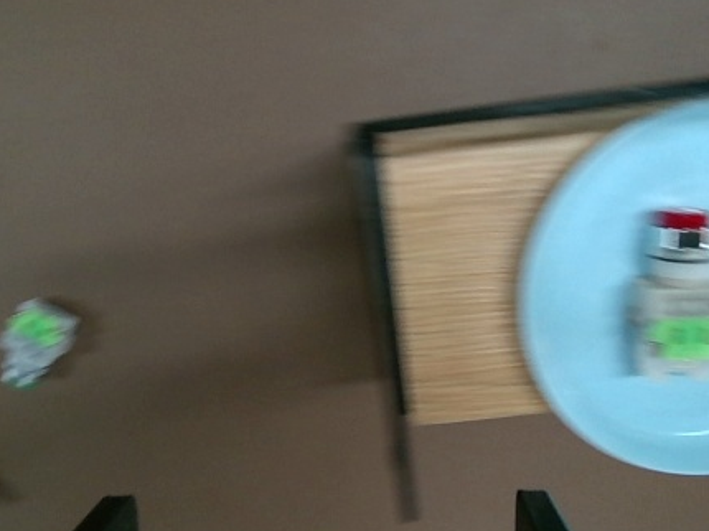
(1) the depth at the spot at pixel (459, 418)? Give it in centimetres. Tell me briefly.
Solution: Looking through the camera, the spot at pixel (459, 418) is about 34 cm away.
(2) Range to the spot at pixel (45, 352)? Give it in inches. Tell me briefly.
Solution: The distance from the camera to the spot at pixel (45, 352) is 19 in.
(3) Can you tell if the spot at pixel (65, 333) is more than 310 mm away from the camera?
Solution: yes
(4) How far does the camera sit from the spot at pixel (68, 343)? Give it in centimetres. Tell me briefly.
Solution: The z-distance from the camera to the spot at pixel (68, 343) is 51 cm.
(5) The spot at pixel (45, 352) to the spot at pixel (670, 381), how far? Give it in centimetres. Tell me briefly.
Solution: Straight-line distance, the spot at pixel (45, 352) to the spot at pixel (670, 381): 43 cm.
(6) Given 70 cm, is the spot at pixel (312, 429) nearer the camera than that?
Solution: yes
